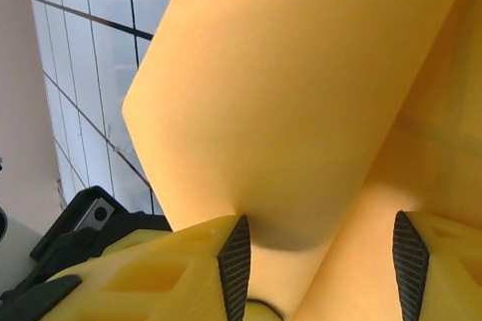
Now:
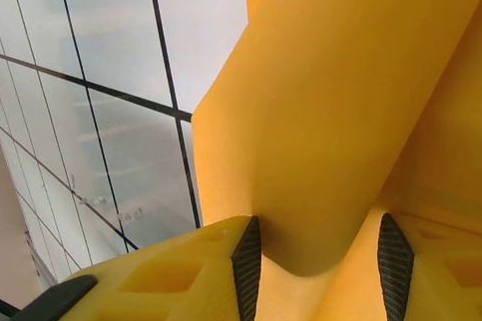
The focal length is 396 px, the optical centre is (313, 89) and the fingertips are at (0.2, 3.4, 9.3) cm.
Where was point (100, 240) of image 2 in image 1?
[126, 190]
